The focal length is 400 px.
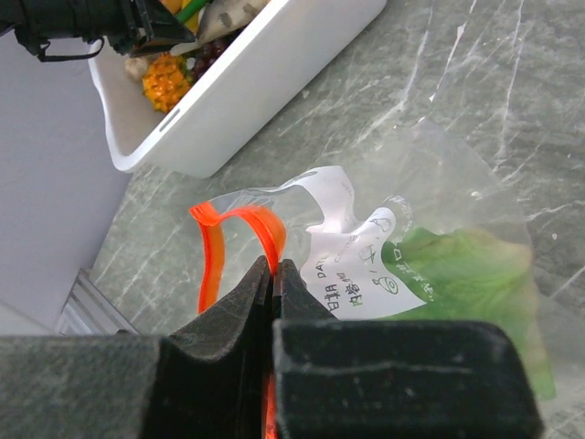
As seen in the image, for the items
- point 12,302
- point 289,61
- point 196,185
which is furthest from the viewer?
point 12,302

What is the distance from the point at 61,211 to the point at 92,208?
0.054m

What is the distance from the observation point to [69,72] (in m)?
0.639

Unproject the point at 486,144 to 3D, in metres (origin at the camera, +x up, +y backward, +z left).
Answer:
(0.076, -0.399, -0.196)

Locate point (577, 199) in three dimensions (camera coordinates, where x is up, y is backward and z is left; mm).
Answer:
(17, -345, -249)

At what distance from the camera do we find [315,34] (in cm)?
46.8

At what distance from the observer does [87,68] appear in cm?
65.6

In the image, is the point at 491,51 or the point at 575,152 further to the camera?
the point at 491,51

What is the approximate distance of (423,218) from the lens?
1.331 ft

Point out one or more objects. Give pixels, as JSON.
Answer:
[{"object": "lettuce", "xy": [462, 274]}]

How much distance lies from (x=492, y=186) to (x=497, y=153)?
3.5 centimetres

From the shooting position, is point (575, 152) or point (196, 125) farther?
point (196, 125)

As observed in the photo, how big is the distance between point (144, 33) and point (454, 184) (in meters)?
0.410

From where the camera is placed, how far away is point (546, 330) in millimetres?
334

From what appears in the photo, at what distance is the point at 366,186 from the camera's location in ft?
1.508

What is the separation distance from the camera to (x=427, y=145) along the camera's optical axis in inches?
17.01

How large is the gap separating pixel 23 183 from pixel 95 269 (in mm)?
197

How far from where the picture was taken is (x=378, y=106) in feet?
1.577
